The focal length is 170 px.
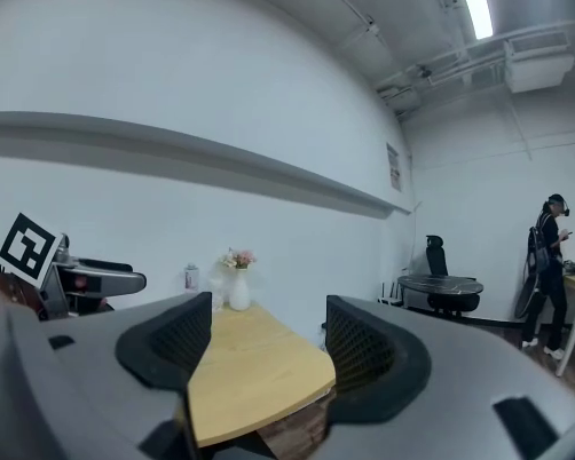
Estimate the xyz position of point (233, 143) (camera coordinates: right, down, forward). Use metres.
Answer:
(-0.236, -0.379, 0.676)

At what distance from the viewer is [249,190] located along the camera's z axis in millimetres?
909

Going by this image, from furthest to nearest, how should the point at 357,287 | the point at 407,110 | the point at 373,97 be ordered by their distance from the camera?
1. the point at 407,110
2. the point at 373,97
3. the point at 357,287

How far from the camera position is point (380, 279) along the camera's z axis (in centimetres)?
192.8

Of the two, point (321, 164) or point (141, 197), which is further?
point (321, 164)

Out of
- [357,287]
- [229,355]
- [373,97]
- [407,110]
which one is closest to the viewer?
[229,355]

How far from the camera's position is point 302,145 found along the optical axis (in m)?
0.94

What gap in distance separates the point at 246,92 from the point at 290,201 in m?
0.69

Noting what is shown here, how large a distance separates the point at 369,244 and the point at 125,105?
207.8cm

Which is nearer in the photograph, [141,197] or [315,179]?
[141,197]

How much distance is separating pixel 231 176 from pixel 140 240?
1.767 ft

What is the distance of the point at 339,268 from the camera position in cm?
140.2

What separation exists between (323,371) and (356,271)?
1272 millimetres

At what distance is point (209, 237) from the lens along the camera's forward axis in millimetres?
778

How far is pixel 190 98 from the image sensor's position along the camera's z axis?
1.787ft

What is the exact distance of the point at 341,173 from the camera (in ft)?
3.85

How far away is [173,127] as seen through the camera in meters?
0.52

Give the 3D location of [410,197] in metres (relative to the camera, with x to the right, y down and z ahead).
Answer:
(1.842, -0.449, 2.285)

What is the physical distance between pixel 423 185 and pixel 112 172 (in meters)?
3.33

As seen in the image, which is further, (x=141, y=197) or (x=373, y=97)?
(x=373, y=97)

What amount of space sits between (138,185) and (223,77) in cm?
66.8

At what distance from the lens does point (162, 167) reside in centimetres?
63.1

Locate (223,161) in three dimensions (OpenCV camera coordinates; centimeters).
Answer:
(-32.9, -35.4, 81.6)
